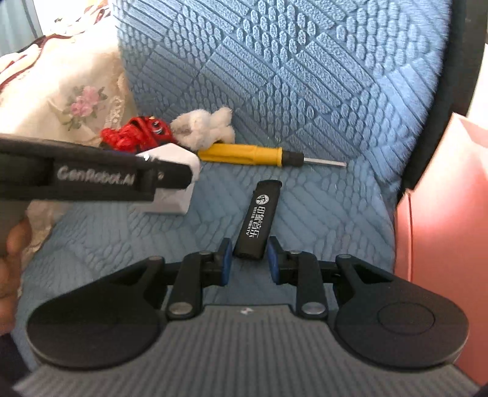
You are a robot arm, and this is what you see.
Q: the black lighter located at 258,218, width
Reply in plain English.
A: roughly 2.0 cm
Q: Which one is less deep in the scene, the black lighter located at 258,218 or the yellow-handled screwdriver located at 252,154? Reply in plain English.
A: Should be the black lighter.
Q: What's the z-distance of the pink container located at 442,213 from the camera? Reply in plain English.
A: The camera is 10.7 cm from the pink container located at 442,213.
